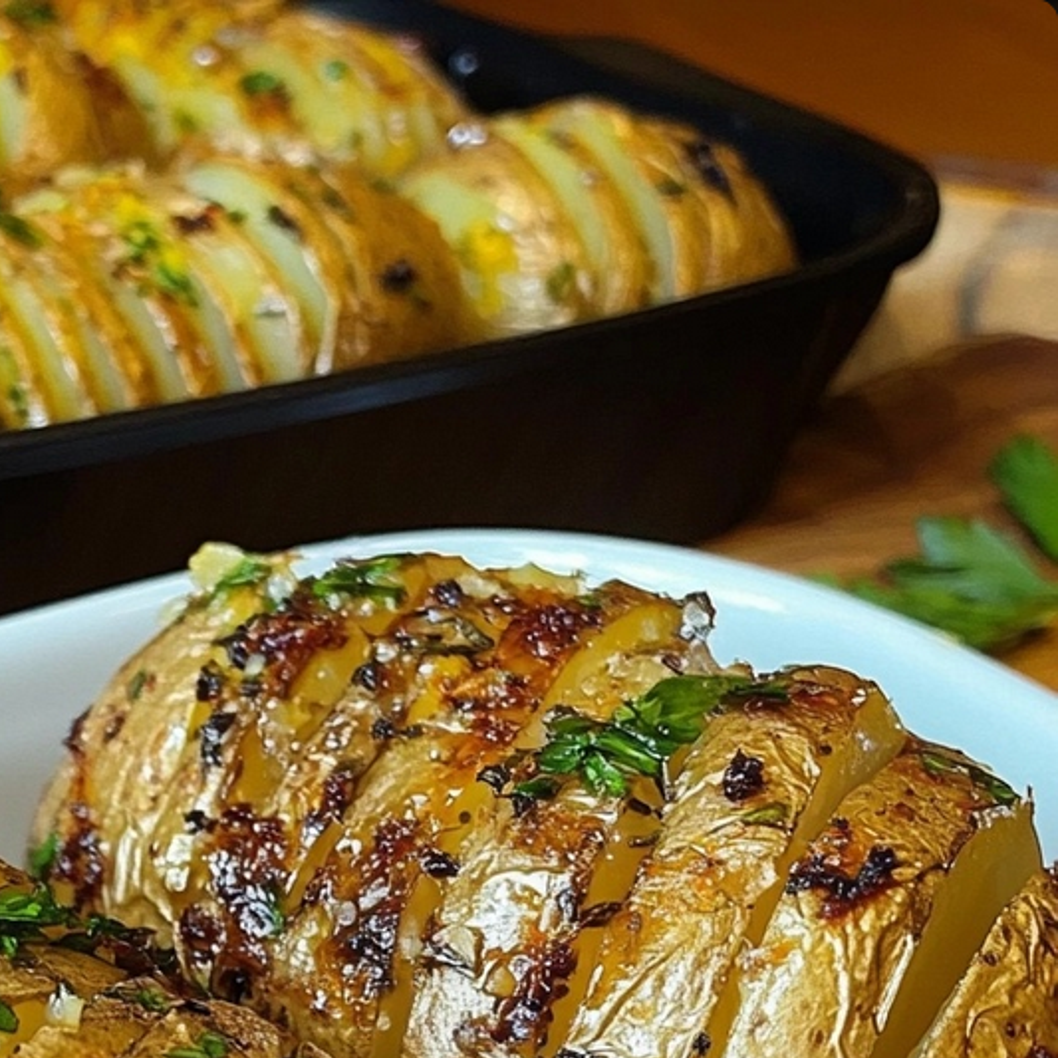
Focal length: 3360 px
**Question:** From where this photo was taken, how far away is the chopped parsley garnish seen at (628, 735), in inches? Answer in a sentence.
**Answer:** The chopped parsley garnish seen at (628, 735) is at a depth of 12.0in.

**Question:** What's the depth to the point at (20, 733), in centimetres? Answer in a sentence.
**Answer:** In this image, the depth of the point at (20, 733) is roughly 37.2cm.

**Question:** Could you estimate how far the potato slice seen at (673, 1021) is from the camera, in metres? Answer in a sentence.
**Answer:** The potato slice seen at (673, 1021) appears at a camera distance of 0.284m.

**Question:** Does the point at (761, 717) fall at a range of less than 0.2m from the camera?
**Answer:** No.

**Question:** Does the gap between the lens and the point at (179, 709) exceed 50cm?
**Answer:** No.

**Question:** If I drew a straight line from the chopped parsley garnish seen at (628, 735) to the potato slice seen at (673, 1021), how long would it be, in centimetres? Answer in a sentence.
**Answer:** The distance of the chopped parsley garnish seen at (628, 735) from the potato slice seen at (673, 1021) is about 3.3cm.

